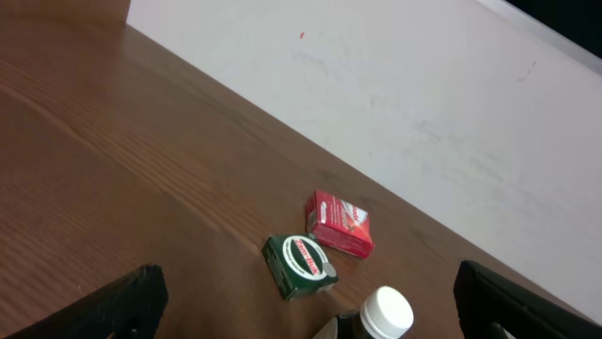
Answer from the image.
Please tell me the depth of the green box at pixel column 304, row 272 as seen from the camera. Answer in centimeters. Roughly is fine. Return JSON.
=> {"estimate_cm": 30}
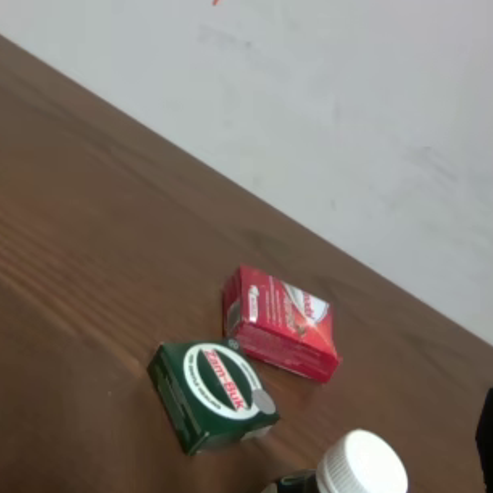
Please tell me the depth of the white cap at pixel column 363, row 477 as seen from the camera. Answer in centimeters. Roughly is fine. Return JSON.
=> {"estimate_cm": 19}
